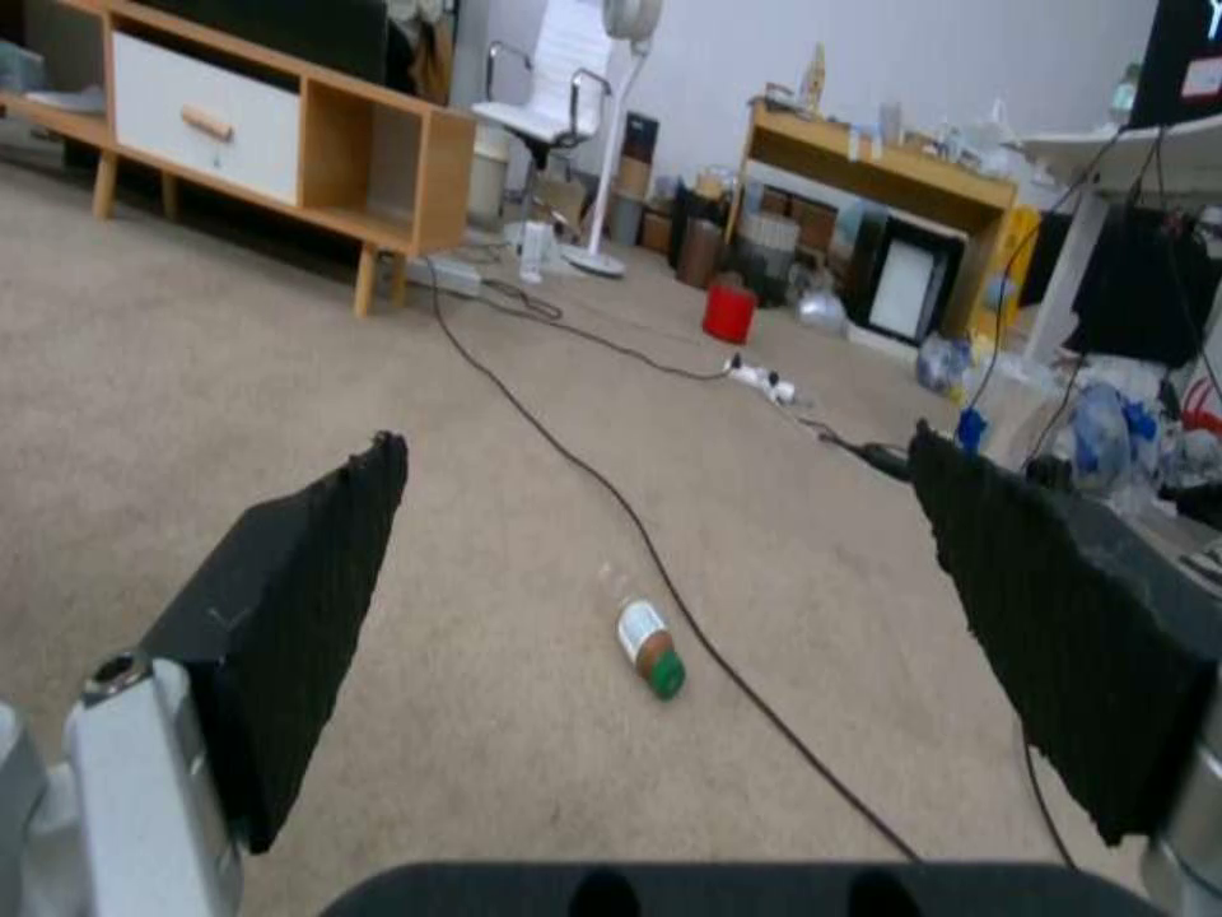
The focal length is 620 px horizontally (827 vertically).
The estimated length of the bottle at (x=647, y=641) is 17 cm.
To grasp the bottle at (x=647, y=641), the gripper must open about 5 cm.
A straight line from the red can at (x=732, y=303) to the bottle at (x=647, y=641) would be 171 cm long.
